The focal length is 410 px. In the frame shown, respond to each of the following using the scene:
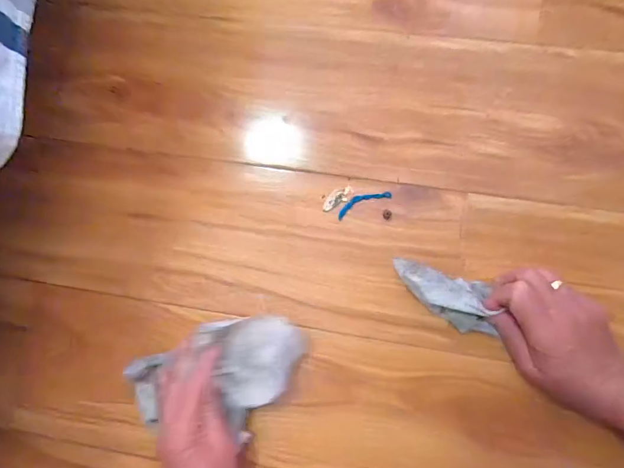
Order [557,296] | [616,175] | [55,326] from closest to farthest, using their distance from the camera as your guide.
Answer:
[557,296] < [616,175] < [55,326]

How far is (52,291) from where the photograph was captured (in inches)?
16.30

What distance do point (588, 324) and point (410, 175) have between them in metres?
0.196

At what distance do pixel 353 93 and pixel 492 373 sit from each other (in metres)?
0.295

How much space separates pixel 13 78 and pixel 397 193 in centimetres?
32.6

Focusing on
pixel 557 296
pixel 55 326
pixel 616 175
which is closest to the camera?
pixel 557 296

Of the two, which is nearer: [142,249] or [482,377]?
[482,377]

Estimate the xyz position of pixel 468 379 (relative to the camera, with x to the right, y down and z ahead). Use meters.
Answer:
(0.140, 0.129, 0.366)

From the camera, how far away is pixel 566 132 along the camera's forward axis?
385mm

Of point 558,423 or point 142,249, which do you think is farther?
point 142,249

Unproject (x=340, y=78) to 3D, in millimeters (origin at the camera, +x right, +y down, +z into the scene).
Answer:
(29, -159, 421)

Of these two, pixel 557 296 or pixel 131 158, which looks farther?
pixel 131 158

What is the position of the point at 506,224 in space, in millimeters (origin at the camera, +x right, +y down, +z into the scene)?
(180, -9, 382)

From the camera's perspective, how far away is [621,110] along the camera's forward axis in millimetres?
380

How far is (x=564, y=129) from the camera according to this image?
38.5 centimetres

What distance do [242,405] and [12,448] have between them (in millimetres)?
245

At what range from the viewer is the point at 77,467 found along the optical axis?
0.412m

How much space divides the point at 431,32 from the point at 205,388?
0.396 metres

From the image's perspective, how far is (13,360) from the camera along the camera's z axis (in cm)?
40.7

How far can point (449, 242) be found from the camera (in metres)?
0.385

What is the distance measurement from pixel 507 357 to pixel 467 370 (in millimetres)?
38

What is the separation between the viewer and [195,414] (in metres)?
0.348

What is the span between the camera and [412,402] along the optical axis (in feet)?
1.229
